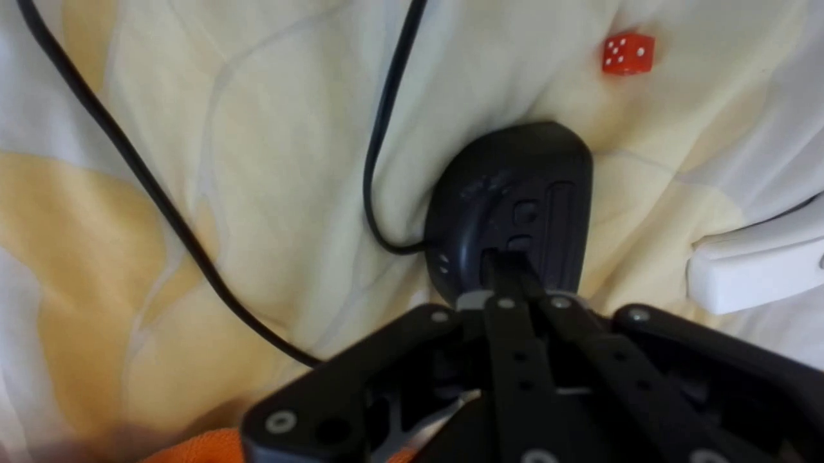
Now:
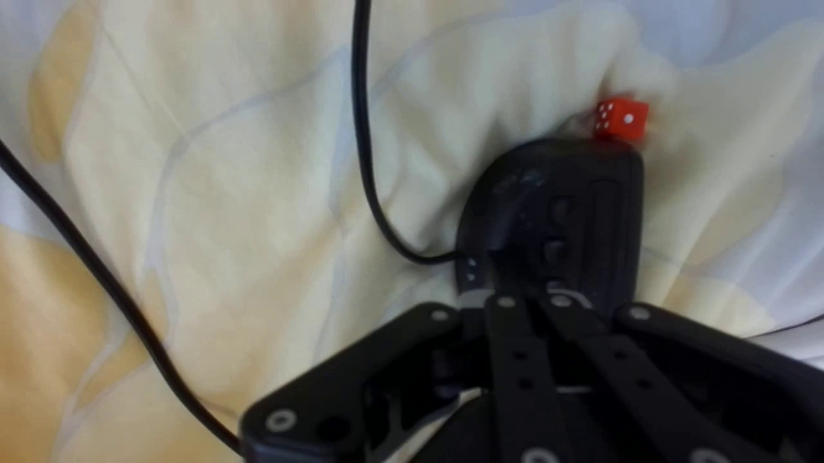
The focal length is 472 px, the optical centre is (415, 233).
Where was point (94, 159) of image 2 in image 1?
[138, 90]
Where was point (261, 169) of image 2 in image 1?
[304, 96]
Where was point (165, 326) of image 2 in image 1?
[220, 248]
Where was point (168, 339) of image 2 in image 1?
[224, 260]
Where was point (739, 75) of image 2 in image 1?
out of view
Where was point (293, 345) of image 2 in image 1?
[337, 260]
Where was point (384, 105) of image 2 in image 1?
[422, 30]
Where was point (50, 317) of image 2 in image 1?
[111, 244]
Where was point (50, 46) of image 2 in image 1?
out of view
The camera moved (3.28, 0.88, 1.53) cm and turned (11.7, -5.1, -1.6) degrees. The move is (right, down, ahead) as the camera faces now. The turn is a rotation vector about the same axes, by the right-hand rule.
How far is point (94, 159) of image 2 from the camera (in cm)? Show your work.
Match in image 1: (138, 90)
Lens distortion: small
With the camera's turn undone = (138, 90) rotated by (-11.7, 5.1, 1.6) degrees = (204, 188)
Shift in x = 204 - 94 = 110 px
Pixels from centre = 204 - 415 = -211 px
Depth = (focal length * move right - pixels from centre * move ahead) / shift = (472 * 3.28 - (-211) * 1.53) / 110 = (1548.16 - (-322.83)) / 110 = 1870.99 / 110 = 17.0 cm
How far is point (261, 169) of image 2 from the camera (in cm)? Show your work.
Match in image 1: (304, 96)
Lens distortion: small
With the camera's turn undone = (304, 96) rotated by (-11.7, 5.1, 1.6) degrees = (353, 195)
Shift in x = 353 - 261 = 92 px
Pixels from centre = 353 - 415 = -62 px
Depth = (focal length * move right - pixels from centre * move ahead) / shift = (472 * 3.28 - (-62) * 1.53) / 92 = (1548.16 - (-94.86)) / 92 = 1643.02 / 92 = 17.9 cm
